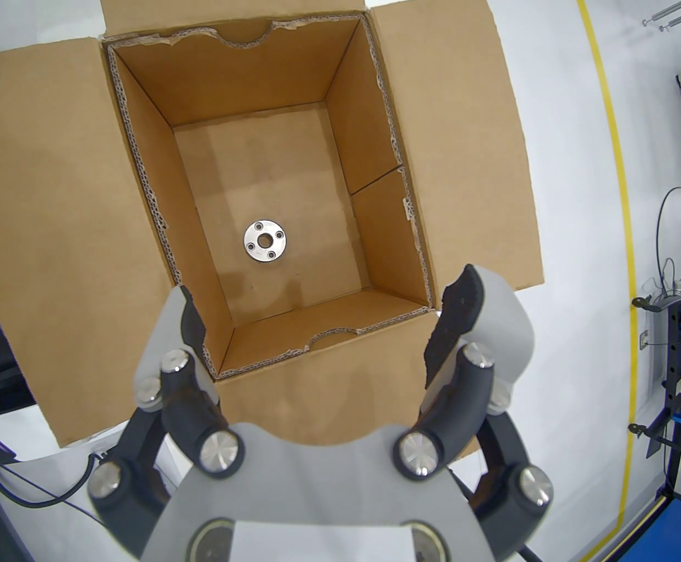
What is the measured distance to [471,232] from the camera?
0.266 meters

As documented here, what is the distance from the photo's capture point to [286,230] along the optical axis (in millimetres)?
377

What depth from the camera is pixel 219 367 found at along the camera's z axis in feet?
0.815

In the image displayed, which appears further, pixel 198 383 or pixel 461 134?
pixel 461 134

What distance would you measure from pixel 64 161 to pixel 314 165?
275mm

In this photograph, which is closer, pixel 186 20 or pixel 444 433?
pixel 444 433

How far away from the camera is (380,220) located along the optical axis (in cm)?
33.0

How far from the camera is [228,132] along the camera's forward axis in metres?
0.337

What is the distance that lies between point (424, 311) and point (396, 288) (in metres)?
0.070

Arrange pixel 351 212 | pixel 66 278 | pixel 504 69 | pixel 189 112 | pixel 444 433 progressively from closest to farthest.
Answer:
pixel 444 433, pixel 66 278, pixel 504 69, pixel 189 112, pixel 351 212

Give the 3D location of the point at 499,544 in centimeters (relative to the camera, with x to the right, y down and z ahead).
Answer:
(3.5, 5.8, 5.5)

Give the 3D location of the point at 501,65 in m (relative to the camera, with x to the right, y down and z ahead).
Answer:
(0.158, -0.212, 0.243)

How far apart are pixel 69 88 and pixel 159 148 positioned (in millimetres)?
86

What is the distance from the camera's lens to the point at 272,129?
13.88 inches

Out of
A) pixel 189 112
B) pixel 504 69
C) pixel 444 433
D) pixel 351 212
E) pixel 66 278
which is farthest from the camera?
pixel 351 212

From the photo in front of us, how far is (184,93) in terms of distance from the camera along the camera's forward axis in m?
0.261

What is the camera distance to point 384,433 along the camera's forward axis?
0.063m

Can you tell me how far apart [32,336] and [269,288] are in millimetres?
245

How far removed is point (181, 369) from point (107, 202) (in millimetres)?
185

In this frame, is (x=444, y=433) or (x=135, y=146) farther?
(x=135, y=146)

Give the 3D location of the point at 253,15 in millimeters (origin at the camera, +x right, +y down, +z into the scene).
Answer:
(-73, -223, 197)

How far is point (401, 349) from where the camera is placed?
0.268 meters

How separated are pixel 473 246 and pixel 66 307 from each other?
0.353m
